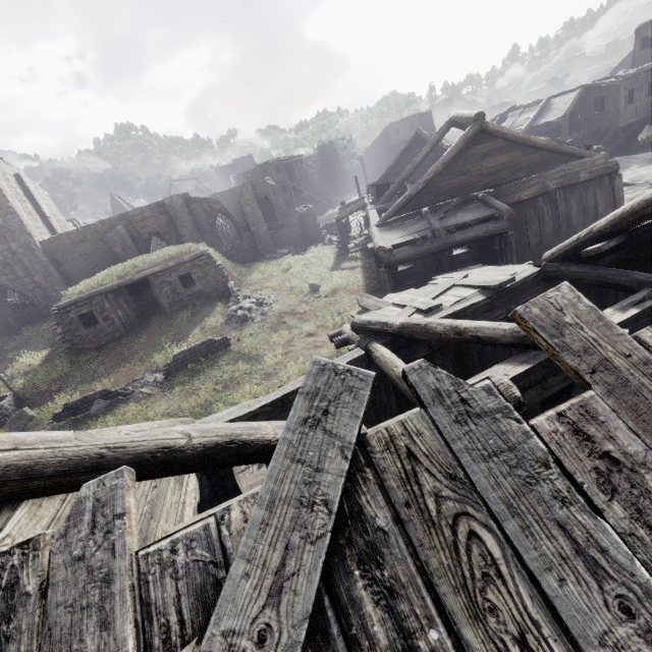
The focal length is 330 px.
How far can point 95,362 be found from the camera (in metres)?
16.8

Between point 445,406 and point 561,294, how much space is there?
1033mm

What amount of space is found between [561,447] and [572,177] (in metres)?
15.2

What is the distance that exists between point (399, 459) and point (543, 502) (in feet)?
2.03

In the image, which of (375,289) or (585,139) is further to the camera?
(585,139)

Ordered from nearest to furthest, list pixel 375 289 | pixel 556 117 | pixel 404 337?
pixel 404 337, pixel 375 289, pixel 556 117

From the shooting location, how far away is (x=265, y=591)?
1.32 metres

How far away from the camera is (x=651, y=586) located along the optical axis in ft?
4.03

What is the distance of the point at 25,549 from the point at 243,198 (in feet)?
92.1

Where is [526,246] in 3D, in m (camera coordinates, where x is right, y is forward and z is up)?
(8.45, 13.77, 3.38)

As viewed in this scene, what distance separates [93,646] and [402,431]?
5.27ft

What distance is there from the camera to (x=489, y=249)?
13.7 meters

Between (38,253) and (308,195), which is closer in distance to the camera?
(38,253)

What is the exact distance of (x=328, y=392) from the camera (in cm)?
180

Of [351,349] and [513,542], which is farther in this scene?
[351,349]

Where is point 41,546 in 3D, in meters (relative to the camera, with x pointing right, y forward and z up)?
(-1.38, 1.58, -1.07)

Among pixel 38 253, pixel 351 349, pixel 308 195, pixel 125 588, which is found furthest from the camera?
pixel 308 195

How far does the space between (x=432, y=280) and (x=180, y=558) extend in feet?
35.2

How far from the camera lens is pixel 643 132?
1171 inches

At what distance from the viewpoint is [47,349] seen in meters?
19.2

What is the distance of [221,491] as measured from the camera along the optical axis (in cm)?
748

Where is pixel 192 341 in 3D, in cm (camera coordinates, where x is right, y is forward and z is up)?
(-644, 1568, -76)

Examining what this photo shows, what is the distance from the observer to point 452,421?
165 centimetres
